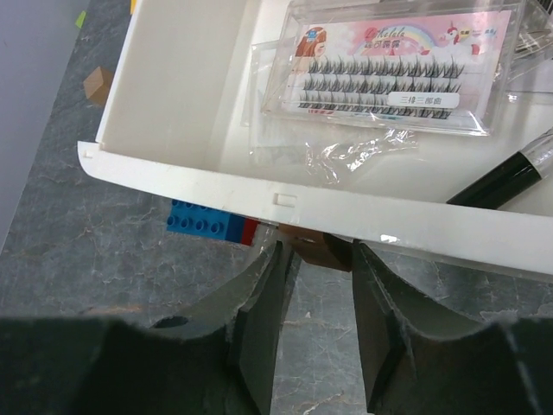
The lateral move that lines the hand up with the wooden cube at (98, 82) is 25.1 centimetres left.
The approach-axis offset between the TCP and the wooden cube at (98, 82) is 29.3 centimetres.
